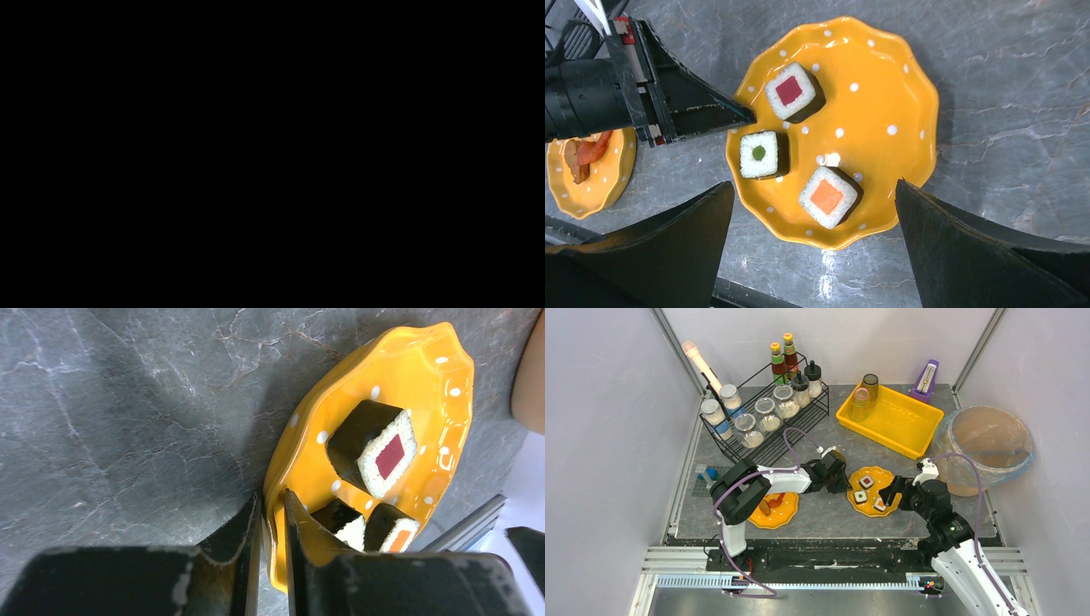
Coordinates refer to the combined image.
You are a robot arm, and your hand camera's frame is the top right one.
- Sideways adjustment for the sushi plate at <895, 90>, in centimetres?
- right 6.6 centimeters
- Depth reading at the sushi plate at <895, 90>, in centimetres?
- roughly 22.4 centimeters
